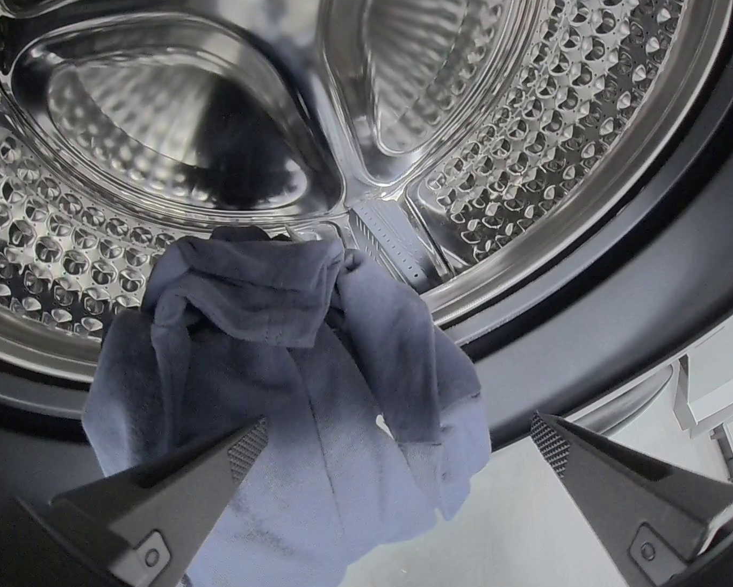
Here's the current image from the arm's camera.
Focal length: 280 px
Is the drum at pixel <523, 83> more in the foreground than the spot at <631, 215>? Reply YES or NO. NO.
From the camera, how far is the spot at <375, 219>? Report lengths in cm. The camera is separated from the spot at <375, 219> by 31.8 cm.
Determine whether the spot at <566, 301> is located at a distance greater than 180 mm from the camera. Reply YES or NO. NO.
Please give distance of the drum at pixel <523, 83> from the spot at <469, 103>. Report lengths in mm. Going straight from the drum at pixel <523, 83> to the spot at <469, 103> covers 72 mm.
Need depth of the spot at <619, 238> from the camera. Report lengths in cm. Seen from the camera, the spot at <619, 238> lies at a depth of 9.6 cm.
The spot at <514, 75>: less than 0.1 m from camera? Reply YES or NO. NO.
